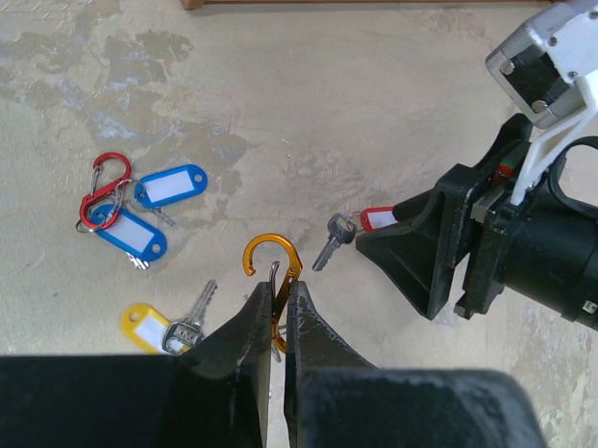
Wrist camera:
does the point at (x=554, y=211) sit further than 30 centimetres away from the lens
Answer: nope
How far back from the lens is the point at (x=309, y=204)? Round it. Spell it out.
Answer: thirty centimetres
Could you estimate how far the point at (x=588, y=85) is from the camera? Round it. Spell it out.
Answer: fourteen centimetres
Compute the depth of the point at (x=90, y=83) in camera coordinates. Round it. Spell it out.
Answer: twenty-five centimetres
Is the point at (x=122, y=36) nearer to the point the photo was taken from than the point at (x=116, y=379)?
Answer: nope
What distance separates the point at (x=181, y=23) from the camera? Round it. Spell it out.
Answer: twenty-eight centimetres
